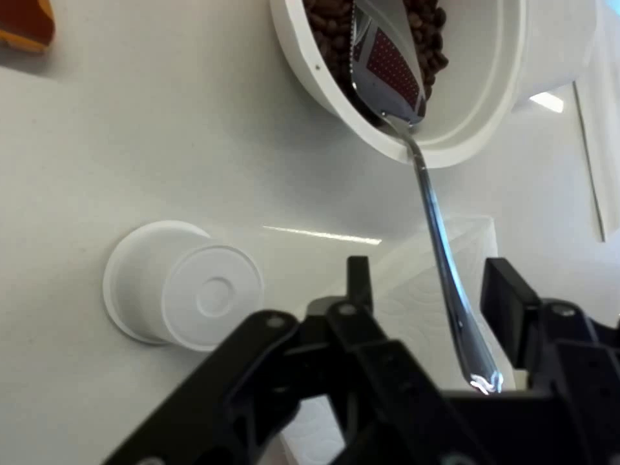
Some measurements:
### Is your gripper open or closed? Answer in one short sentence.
My gripper is open.

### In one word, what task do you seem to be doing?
Scooping

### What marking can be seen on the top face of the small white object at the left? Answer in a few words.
A round ring in the middle

### The white plastic cup near (201, 291) — depth in m?
~0.161 m.

